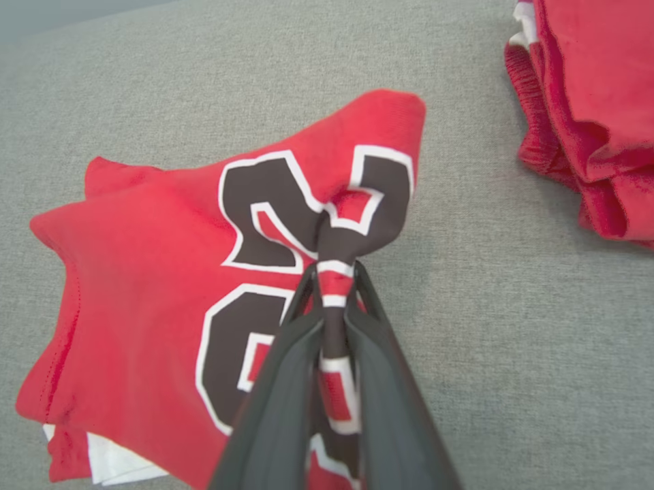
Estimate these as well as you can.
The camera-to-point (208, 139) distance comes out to 0.23 metres.
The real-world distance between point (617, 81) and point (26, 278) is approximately 0.36 metres.
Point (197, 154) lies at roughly 0.23 metres from the camera.
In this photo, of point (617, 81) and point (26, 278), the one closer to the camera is point (617, 81).
